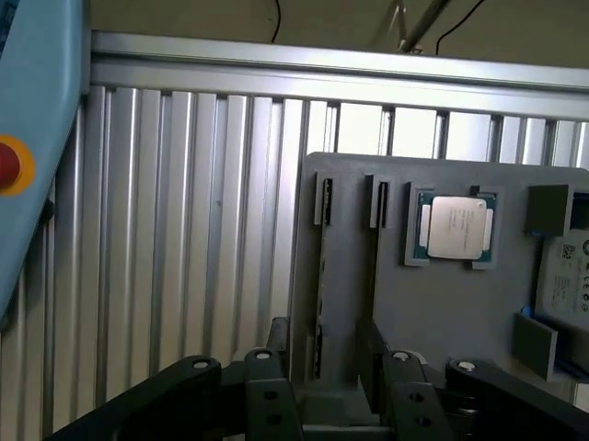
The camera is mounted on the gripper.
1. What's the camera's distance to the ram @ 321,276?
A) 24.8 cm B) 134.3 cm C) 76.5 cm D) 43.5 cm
A) 24.8 cm
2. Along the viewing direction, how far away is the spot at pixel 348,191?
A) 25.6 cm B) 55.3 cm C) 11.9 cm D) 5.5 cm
A) 25.6 cm
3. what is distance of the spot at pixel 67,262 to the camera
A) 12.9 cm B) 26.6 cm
B) 26.6 cm
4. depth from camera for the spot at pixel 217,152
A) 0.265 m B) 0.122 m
A) 0.265 m
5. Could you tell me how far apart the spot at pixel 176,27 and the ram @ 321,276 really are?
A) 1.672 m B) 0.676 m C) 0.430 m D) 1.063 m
D) 1.063 m
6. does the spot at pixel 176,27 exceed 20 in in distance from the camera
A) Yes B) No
A) Yes
